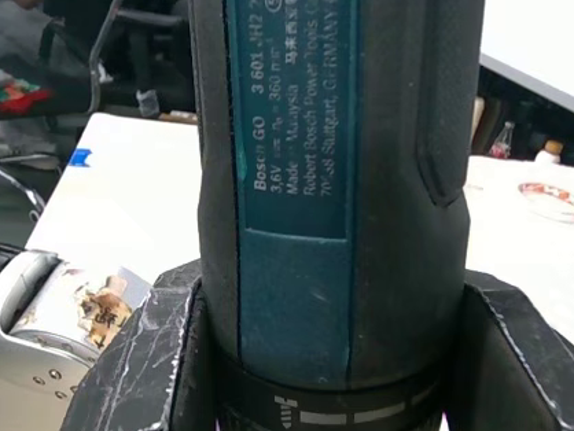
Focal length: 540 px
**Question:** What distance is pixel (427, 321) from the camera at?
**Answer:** about 7 centimeters

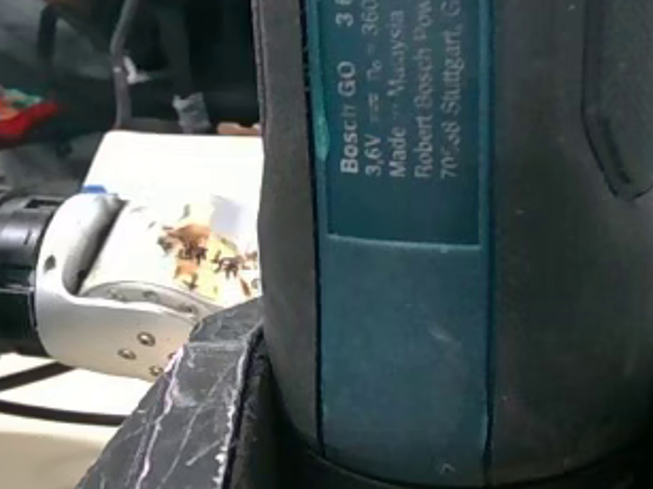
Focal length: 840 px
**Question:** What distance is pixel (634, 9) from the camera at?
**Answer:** about 6 centimeters

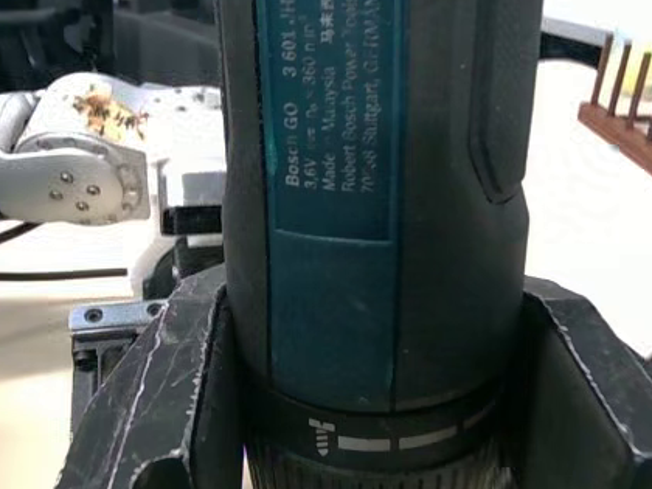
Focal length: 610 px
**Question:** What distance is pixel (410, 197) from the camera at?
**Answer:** about 6 centimeters

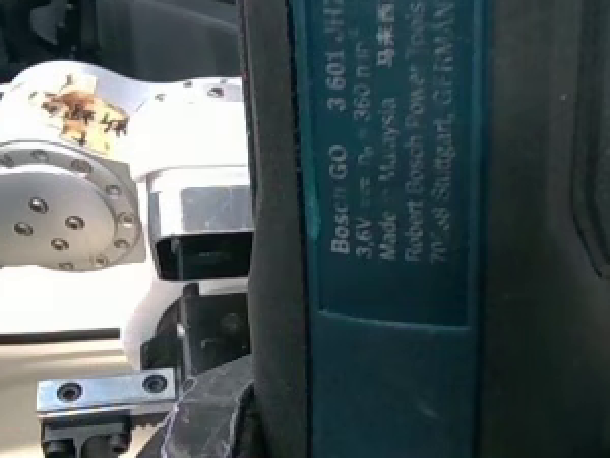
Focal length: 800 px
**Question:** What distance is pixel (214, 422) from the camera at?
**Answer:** about 7 centimeters

